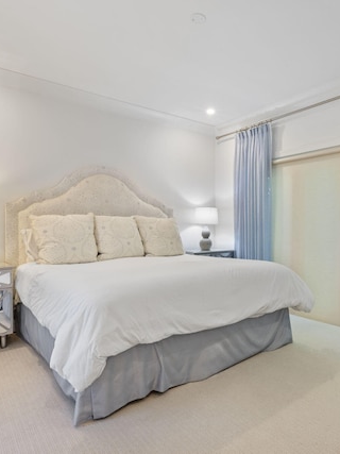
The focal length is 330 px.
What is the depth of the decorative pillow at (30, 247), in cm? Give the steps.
Edges: (26, 228), (33, 262)
True span ≈ 32.3 cm
Span in the image = sqrt((33 - 26)^2 + (262 - 228)^2) = 35 px
Depth = focal length * true span / span in the image = 330 * 32.3 / 35 = 304.5 cm
